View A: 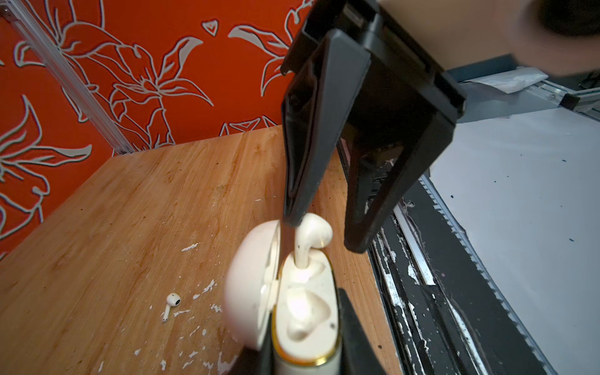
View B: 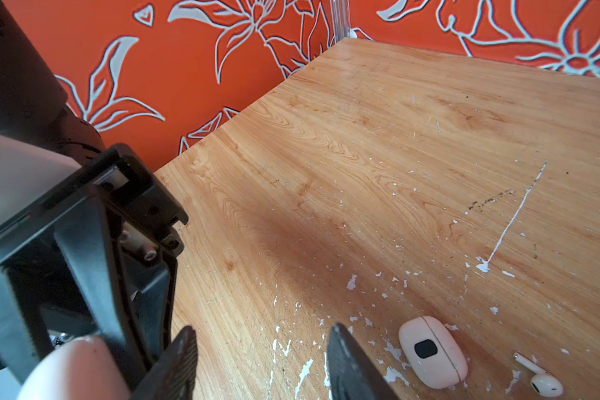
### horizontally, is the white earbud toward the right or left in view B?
right

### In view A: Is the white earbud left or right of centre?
left

